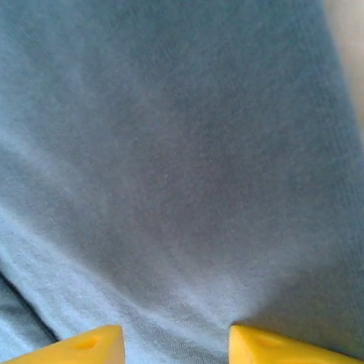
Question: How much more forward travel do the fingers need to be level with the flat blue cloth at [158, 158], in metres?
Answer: 0.008 metres

